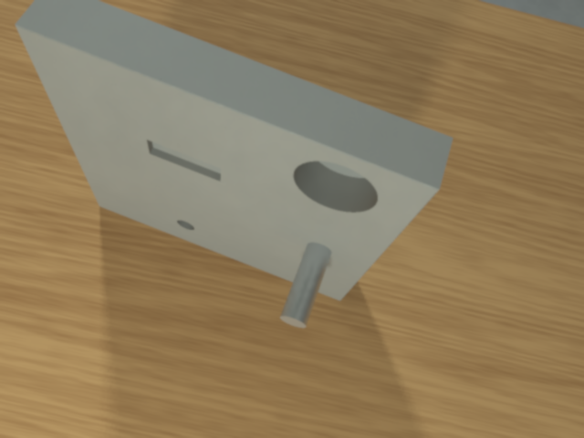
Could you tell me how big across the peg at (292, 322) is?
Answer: 1.5 cm
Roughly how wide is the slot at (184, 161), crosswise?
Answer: 1.4 cm
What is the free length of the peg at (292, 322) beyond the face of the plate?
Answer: 4.6 cm
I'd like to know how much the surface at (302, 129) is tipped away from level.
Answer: 0 deg
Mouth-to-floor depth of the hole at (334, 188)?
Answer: 2.1 cm
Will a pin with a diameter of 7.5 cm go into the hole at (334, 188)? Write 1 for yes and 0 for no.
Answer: 0
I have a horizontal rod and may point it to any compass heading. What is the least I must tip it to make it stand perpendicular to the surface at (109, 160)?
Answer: 0 deg
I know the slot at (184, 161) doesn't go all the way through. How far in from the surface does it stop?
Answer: 0.4 cm
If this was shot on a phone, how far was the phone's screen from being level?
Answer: 25 deg
